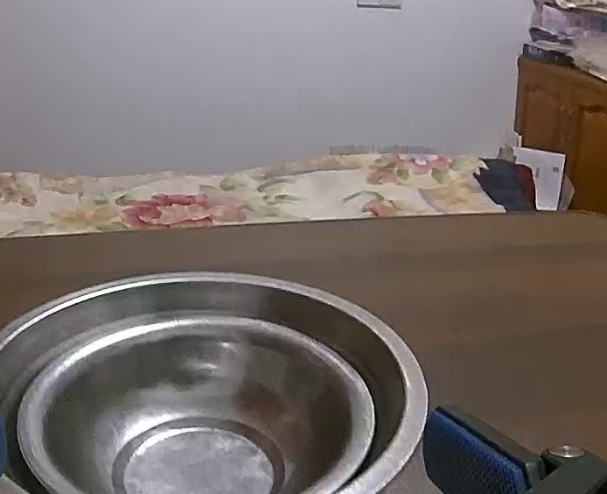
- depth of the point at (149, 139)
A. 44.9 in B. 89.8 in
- B.
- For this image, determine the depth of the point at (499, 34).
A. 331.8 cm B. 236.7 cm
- B.
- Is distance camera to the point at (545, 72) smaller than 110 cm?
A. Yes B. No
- B.
